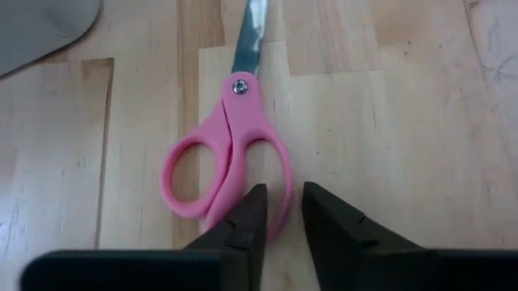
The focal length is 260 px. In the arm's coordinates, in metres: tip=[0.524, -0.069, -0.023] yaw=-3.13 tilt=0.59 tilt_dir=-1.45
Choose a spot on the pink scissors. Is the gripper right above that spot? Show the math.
Pink scissors: at (231, 153)
Going straight down, the gripper lands at: (285, 193)
Gap right in the image ~ -0.021 m
Gap up in the image ~ 0.014 m
Image right, in the arm's axes = (cos(yaw), sin(yaw)) = (cos(-3.13), sin(-3.13)) = (-1.000, -0.012)
Image up, in the arm's axes = (-sin(yaw), cos(yaw)) = (0.012, -1.000)
Move = gap right * image right + gap up * image up = -0.021 * (-1.000, -0.012) + 0.014 * (0.012, -1.000) = (0.021, -0.014) m
Target = tip + move = (0.524, -0.069) + (0.021, -0.014) = (0.545, -0.083) m
Distance to move = sqrt(0.021**2 + (-0.014)**2) = 0.025 m
Lined up (within 0.02 m)? 0.025 >= 0.02, so no
